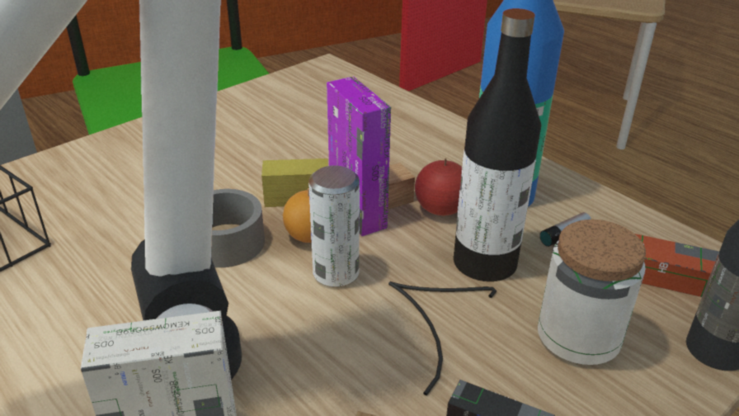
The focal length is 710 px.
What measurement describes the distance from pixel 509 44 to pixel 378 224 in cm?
29.8

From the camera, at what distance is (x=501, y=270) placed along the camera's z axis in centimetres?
80.6

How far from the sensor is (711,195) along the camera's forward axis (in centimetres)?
213.5

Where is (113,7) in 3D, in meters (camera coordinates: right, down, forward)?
(-0.924, -0.725, 2.564)

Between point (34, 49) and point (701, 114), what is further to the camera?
point (701, 114)

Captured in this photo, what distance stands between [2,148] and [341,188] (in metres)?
1.409

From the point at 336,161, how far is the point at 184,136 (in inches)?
14.18

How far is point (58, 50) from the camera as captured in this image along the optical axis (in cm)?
256.2

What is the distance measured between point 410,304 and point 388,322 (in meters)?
0.037

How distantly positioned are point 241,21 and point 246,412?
2366 mm

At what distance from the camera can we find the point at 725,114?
2.559 metres

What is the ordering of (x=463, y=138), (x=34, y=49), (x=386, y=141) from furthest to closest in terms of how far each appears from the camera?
(x=463, y=138) > (x=386, y=141) > (x=34, y=49)

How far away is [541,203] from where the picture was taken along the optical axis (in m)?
0.942

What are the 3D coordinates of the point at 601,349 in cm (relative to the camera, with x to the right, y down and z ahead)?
(22.6, 13.8, 69.3)

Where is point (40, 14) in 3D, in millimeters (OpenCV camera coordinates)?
(-210, -123, 453)

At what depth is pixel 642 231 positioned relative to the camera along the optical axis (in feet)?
2.933

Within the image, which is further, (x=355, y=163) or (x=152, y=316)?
(x=355, y=163)

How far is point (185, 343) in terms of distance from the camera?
18.96 inches

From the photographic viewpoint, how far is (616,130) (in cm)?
245.6

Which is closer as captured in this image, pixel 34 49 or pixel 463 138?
pixel 34 49

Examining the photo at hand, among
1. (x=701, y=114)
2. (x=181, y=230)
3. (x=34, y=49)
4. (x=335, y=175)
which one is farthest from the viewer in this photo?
(x=701, y=114)

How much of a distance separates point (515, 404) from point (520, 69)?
31.4cm

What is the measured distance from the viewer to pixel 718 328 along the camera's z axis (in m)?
0.686
